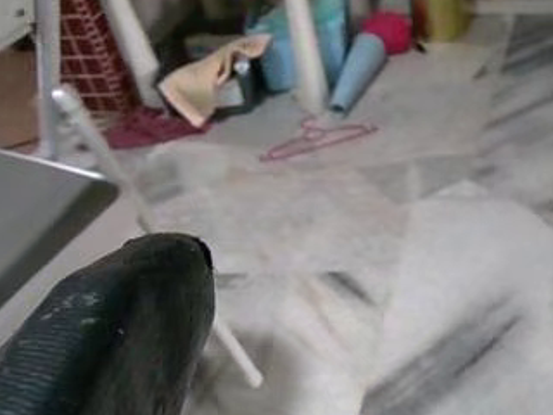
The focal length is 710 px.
Is the point at x=88, y=353 or the point at x=534, y=236 the nearer one?
Answer: The point at x=88, y=353.
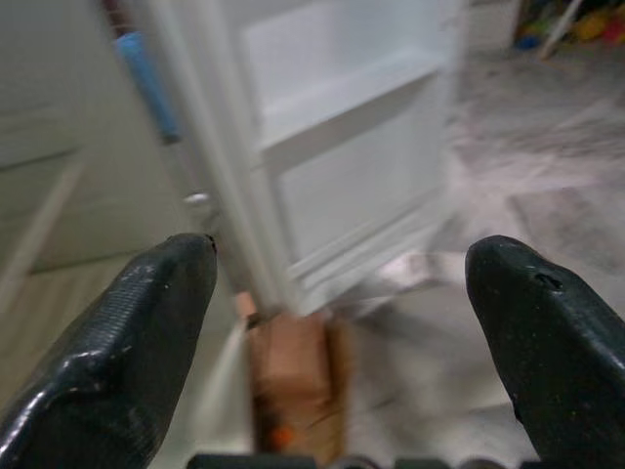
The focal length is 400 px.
Is the point at x=386, y=364 or the point at x=329, y=167 the nearer one?
Answer: The point at x=329, y=167.
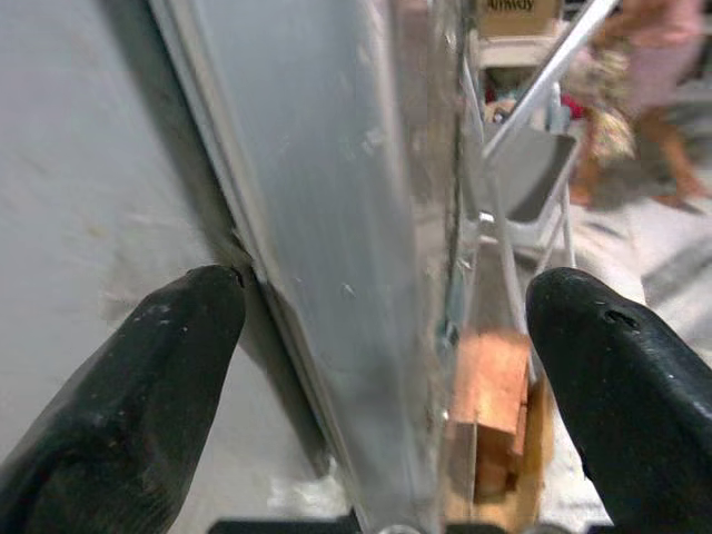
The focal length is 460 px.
Is the point at x=139, y=378 or the point at x=339, y=330 the nearer one?
Answer: The point at x=139, y=378.
